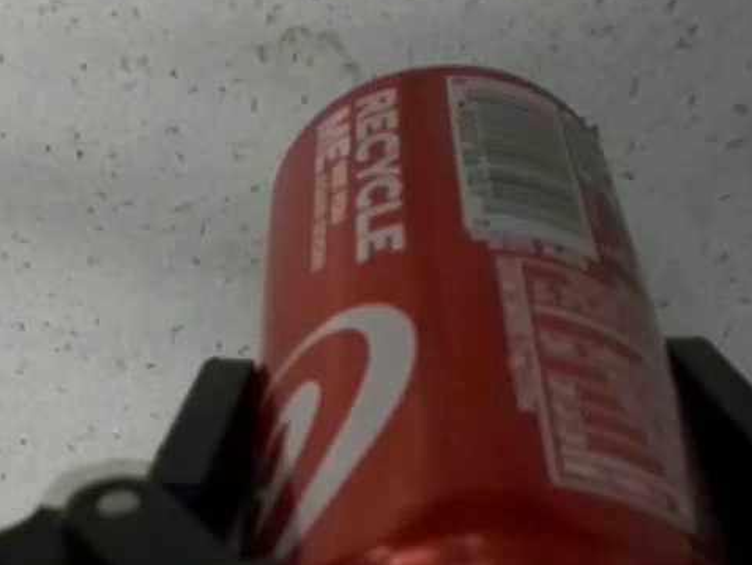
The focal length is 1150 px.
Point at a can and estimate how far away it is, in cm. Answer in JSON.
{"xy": [473, 485], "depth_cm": 11.9}
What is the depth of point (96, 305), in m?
0.333
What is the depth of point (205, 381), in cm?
15.5
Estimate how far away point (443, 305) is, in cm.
13.9
